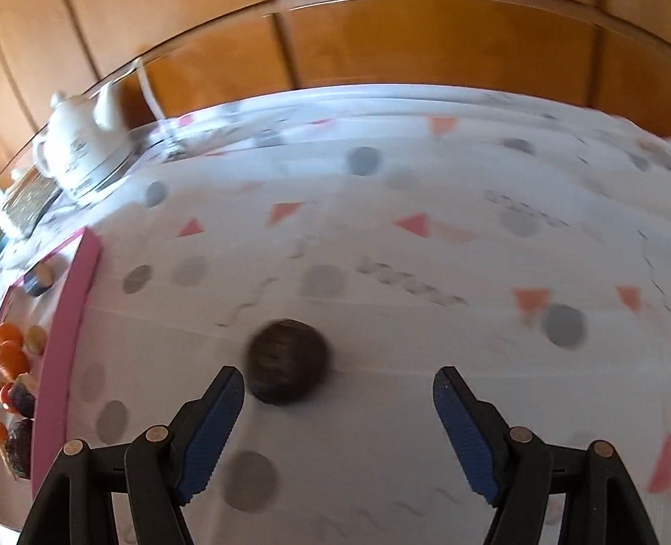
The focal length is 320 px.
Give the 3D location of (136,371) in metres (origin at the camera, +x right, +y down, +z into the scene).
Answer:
(-0.129, 0.063, 0.168)

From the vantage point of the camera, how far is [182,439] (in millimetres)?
68

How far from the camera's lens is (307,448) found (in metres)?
0.13

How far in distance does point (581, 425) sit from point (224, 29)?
52.0cm

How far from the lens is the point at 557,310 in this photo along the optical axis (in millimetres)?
149

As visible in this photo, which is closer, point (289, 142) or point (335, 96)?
point (289, 142)

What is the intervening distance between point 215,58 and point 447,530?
1.719 ft

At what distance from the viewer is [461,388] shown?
0.09 meters

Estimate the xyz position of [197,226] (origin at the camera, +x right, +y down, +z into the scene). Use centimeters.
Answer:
(-11.9, -4.1, 25.2)

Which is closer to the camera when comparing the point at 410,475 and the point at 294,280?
the point at 410,475

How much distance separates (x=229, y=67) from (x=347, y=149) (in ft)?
0.82

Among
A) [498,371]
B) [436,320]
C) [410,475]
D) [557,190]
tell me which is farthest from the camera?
[557,190]

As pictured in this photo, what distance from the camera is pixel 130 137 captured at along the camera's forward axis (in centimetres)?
41.3

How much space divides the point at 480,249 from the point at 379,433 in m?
0.13

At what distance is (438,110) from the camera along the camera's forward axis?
288 millimetres

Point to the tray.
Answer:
(63, 337)

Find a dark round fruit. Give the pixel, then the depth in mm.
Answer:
(288,361), 139 mm

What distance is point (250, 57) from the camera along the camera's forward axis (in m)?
0.34

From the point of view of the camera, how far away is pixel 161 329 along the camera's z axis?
0.19 m
